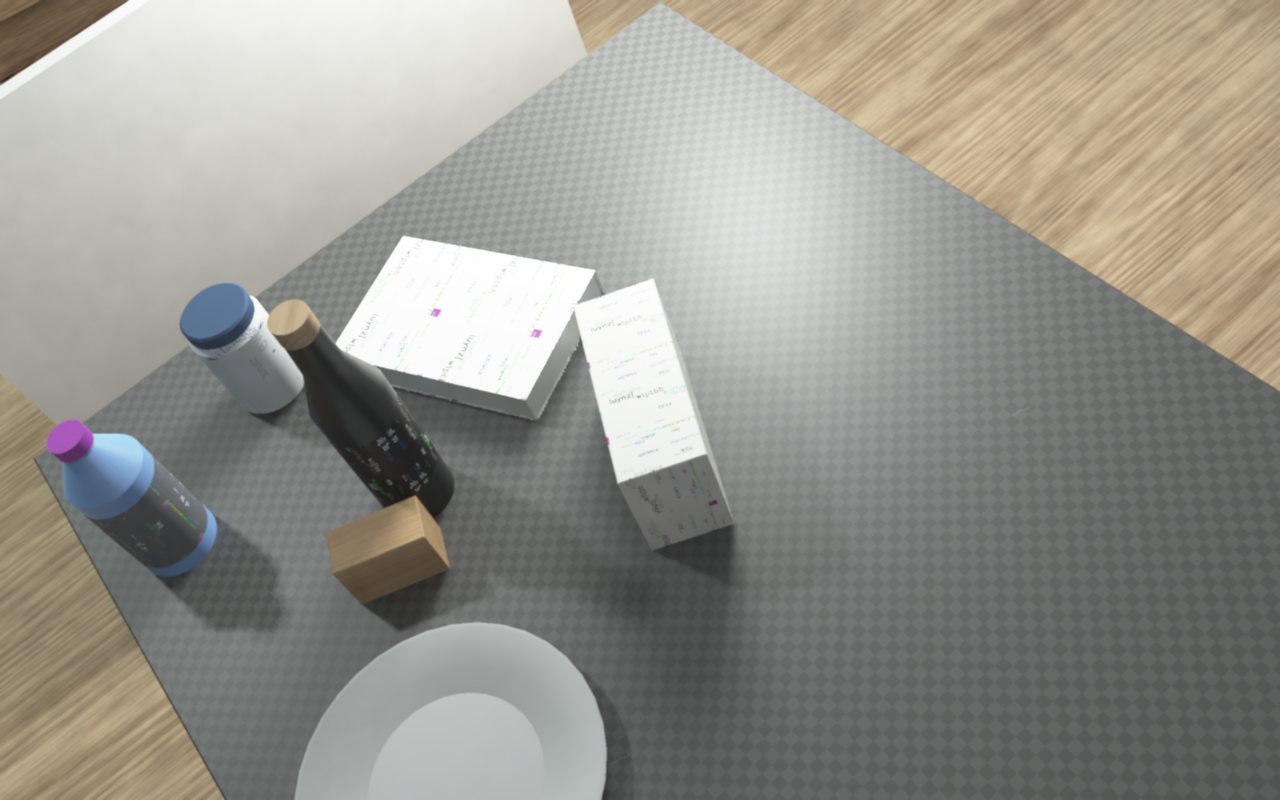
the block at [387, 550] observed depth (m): 0.967
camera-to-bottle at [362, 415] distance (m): 0.928
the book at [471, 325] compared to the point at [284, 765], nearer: point at [284, 765]
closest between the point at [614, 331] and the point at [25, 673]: point at [614, 331]
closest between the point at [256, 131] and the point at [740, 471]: point at [740, 471]
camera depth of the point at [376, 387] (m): 0.934
